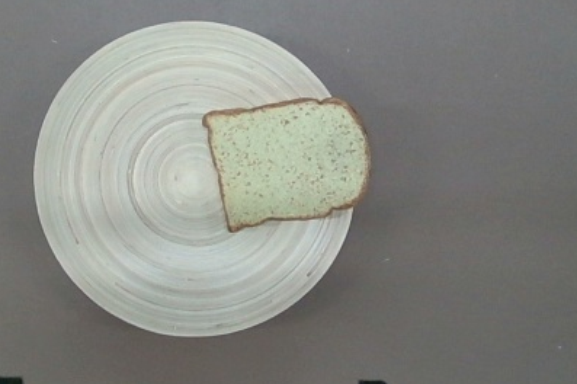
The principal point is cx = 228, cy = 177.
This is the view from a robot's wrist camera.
From the gripper camera's point of view, where exactly is the brown crust? Please answer with x, y, z in inches using the axes x forward, y left, z up.
20.1, -1.3, 2.5
Camera-frame coordinates of the bread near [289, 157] (x forward, y left, z up), in inches?
20.0, -2.2, 0.7
